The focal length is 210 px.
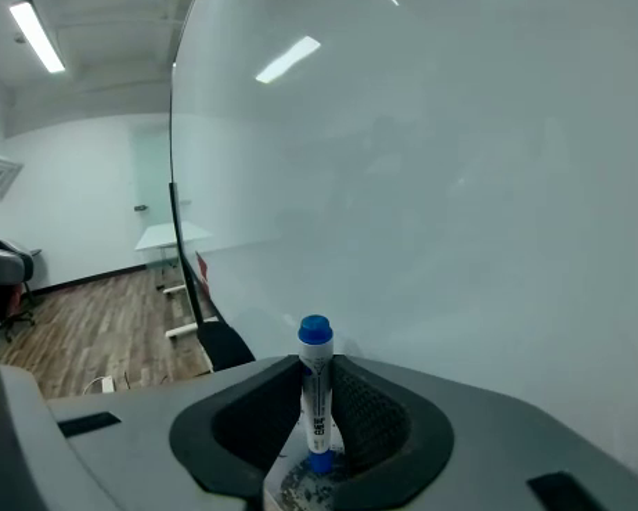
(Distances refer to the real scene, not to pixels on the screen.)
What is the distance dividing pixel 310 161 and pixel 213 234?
265mm

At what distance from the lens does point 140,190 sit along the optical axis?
2713 mm

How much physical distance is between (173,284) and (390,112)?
121.05 inches

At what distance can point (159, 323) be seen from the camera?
1776mm

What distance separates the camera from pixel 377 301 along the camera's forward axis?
0.094 m

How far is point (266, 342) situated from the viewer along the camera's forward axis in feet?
0.754

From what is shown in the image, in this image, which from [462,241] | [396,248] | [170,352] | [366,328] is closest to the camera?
[462,241]

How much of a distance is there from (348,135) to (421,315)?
84 mm

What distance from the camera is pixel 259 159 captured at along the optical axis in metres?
0.154

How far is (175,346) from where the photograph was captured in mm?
1503

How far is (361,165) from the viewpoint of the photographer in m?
0.084

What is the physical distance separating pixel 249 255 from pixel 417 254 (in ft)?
0.568

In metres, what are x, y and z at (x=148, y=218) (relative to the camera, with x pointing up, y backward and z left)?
(0.606, -2.907, 2.842)

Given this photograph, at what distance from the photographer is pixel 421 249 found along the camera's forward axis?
72mm

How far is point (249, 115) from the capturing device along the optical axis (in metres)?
0.155

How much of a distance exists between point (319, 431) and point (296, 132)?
182 mm

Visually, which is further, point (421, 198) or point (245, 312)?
point (245, 312)

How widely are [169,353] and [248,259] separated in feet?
6.107

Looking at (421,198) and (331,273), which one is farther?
(331,273)

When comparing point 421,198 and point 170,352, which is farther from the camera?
point 170,352

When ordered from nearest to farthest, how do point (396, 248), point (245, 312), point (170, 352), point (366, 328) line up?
point (396, 248) < point (366, 328) < point (245, 312) < point (170, 352)

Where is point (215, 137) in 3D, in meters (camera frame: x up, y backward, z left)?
(0.154, -0.236, 0.137)

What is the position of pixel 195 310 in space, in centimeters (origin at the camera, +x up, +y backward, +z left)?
(-28.5, -96.6, 62.9)
